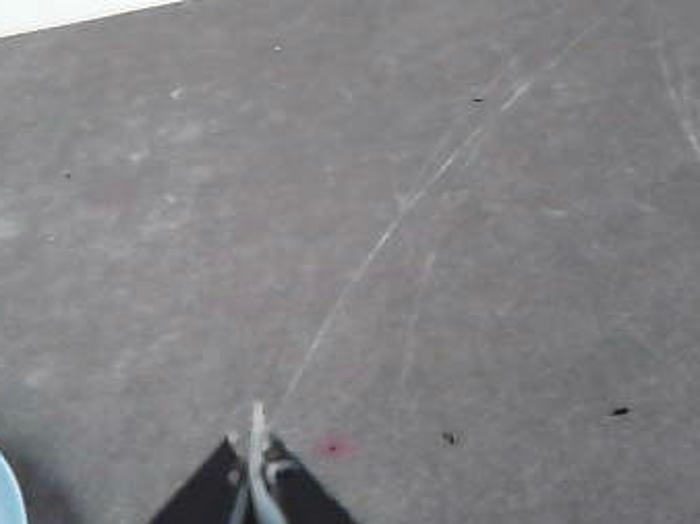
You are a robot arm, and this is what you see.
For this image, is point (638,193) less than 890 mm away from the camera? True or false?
true
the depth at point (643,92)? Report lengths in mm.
Roughly 473 mm from the viewpoint.
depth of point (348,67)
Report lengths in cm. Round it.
Looks like 56 cm.
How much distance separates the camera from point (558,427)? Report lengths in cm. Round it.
It's about 29 cm away.
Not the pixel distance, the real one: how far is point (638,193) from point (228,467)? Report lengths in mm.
Roughly 318 mm in a straight line.
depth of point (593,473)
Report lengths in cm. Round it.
Maybe 28 cm.
